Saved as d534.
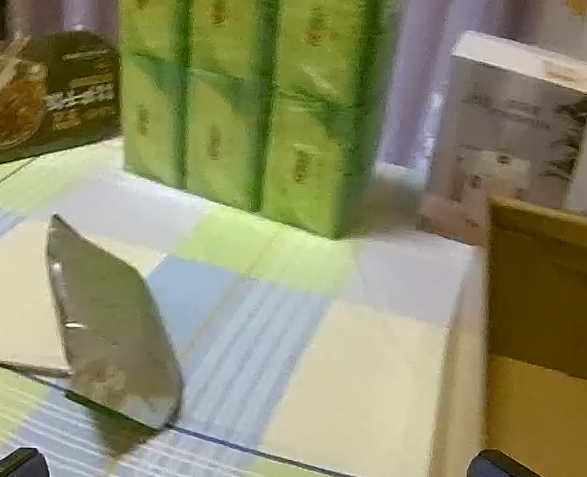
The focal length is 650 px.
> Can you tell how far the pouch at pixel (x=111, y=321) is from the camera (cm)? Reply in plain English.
The pouch at pixel (x=111, y=321) sits 39.2 cm from the camera.
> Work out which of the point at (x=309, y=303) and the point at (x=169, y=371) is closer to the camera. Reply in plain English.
When the point at (x=309, y=303) and the point at (x=169, y=371) are compared by distance to the camera, the closer is the point at (x=169, y=371).
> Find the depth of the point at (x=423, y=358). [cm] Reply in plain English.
The depth at the point at (x=423, y=358) is 48.3 cm.
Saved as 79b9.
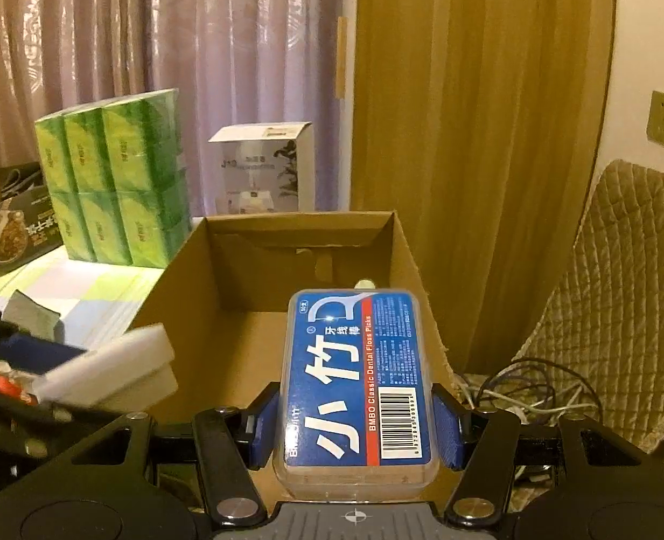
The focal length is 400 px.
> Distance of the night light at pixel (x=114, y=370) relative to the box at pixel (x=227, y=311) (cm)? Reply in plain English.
In the real scene, the box at pixel (x=227, y=311) and the night light at pixel (x=114, y=370) are separated by 35.5 cm, point to point.
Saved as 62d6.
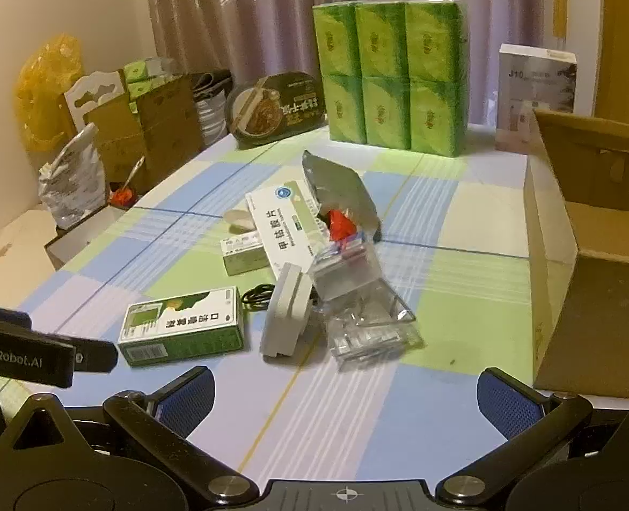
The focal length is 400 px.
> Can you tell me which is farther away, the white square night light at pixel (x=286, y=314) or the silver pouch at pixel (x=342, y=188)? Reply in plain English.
Of the white square night light at pixel (x=286, y=314) and the silver pouch at pixel (x=342, y=188), the more distant from the viewpoint is the silver pouch.
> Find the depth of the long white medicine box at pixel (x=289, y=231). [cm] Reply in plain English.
The long white medicine box at pixel (x=289, y=231) sits 41.7 cm from the camera.
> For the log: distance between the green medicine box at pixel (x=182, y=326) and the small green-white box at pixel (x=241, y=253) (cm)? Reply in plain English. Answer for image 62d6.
The Euclidean distance from the green medicine box at pixel (x=182, y=326) to the small green-white box at pixel (x=241, y=253) measures 12.3 cm.
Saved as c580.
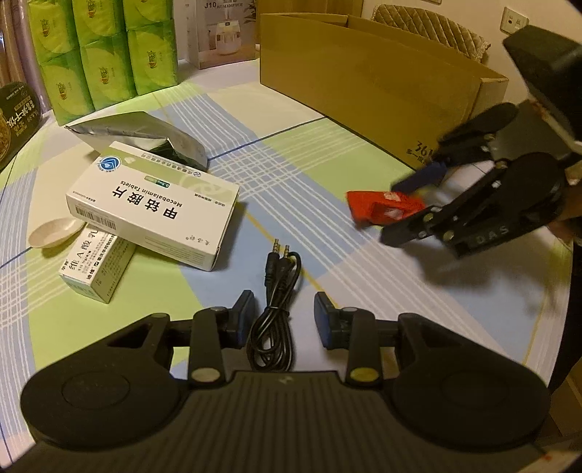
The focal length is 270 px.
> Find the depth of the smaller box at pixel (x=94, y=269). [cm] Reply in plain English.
The smaller box at pixel (x=94, y=269) is at a depth of 14.8 cm.
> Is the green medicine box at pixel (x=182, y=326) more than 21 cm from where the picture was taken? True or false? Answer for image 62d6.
true
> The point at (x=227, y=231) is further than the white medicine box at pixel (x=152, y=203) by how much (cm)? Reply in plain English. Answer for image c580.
Behind the white medicine box at pixel (x=152, y=203), at a greater camera distance, sits the point at (x=227, y=231), by 4.0 cm.
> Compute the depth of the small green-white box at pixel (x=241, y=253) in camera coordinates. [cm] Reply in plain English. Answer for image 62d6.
The depth at the small green-white box at pixel (x=241, y=253) is 43.3 cm.
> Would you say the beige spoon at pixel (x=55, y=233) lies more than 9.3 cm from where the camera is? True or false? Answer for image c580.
true
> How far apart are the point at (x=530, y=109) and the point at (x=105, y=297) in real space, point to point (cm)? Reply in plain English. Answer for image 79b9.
Taking depth into account, the point at (x=530, y=109) and the point at (x=105, y=297) are 77.9 cm apart.
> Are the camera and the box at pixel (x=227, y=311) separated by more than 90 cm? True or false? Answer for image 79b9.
false
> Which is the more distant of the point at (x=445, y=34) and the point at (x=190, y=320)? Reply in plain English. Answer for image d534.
Between the point at (x=445, y=34) and the point at (x=190, y=320), the more distant from the lens is the point at (x=445, y=34).
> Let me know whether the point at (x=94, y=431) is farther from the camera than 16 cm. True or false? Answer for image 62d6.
false
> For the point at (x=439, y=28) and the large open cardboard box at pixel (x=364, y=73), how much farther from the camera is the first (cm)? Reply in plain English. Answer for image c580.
Taking the large open cardboard box at pixel (x=364, y=73) as the reference, the point at (x=439, y=28) is farther away by 29.7 cm.
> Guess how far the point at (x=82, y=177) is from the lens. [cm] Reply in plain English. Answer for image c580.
The distance between the lens and the point at (x=82, y=177) is 15.0 cm.
